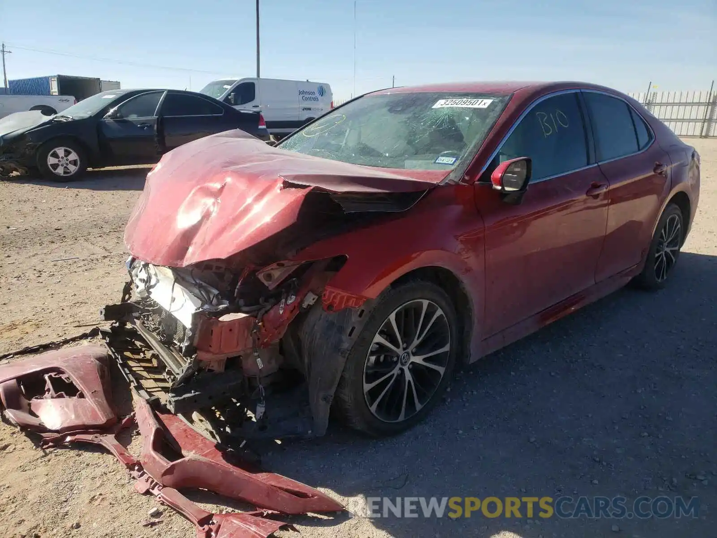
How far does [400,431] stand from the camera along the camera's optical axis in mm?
2986

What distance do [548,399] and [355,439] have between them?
1.27 m

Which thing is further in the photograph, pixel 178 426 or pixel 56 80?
pixel 56 80

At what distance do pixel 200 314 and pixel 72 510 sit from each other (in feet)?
3.29

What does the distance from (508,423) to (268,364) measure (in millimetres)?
1431

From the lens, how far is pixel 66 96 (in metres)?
23.8

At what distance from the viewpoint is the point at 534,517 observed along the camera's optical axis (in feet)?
8.14

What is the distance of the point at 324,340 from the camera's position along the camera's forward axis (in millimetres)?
2652

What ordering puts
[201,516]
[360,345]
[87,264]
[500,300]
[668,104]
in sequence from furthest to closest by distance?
[668,104]
[87,264]
[500,300]
[360,345]
[201,516]

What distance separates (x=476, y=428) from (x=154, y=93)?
986 cm

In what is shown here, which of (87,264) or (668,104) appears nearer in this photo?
(87,264)

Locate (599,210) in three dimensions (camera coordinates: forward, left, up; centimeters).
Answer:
(388, -169, 41)

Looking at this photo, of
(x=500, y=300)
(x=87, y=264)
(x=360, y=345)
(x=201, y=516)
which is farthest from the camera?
(x=87, y=264)

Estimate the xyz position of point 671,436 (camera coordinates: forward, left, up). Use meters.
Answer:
(3.06, -1.74, -0.93)

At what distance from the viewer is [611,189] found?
397 cm

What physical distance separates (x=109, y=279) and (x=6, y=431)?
95.3 inches

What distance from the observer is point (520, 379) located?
11.9 ft

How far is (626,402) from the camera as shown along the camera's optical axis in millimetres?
3387

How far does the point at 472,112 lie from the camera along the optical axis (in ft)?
11.3

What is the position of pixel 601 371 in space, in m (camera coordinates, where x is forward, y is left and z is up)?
(3.76, -1.65, -0.70)

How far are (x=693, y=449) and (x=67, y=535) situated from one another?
10.1 ft

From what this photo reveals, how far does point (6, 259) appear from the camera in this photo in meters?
5.68

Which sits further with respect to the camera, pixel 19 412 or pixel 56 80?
pixel 56 80
